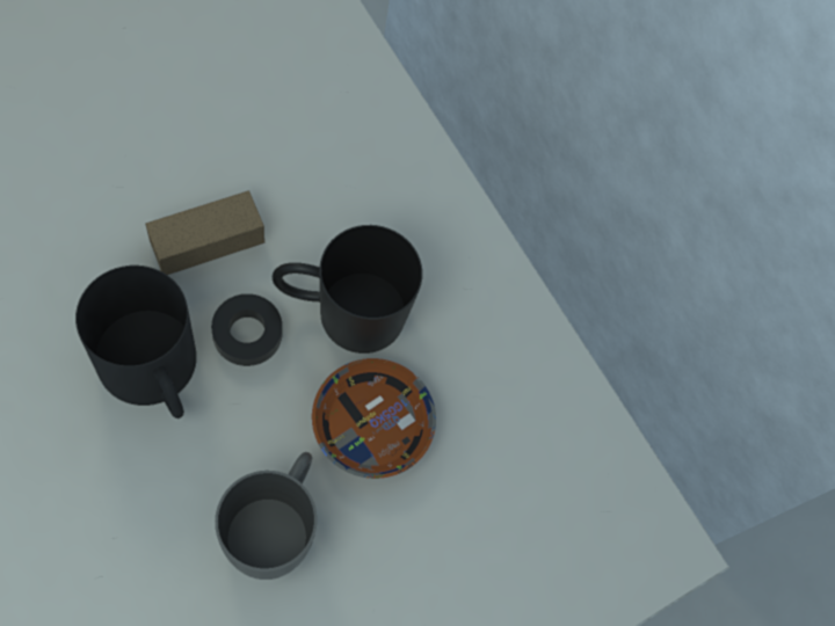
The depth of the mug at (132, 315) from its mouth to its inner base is 0.10 meters.
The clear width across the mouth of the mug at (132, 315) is 0.09 meters.
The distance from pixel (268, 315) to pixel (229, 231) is 0.09 meters.
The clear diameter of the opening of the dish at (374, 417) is 0.10 meters.
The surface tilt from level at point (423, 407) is 56 degrees.
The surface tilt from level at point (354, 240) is 88 degrees.
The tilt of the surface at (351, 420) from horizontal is 0 degrees.
